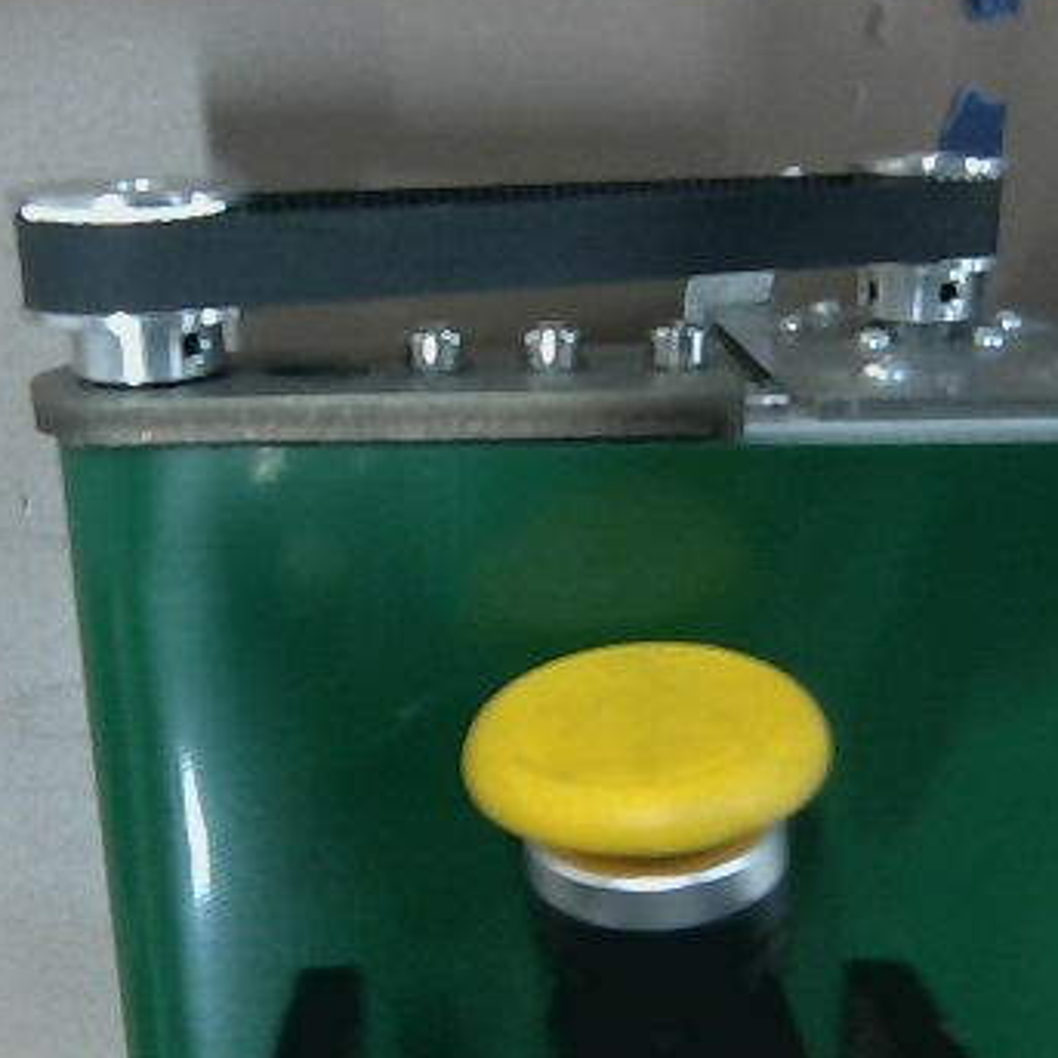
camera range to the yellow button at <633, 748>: 15.3 centimeters.
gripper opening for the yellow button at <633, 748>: 3.9 centimeters.
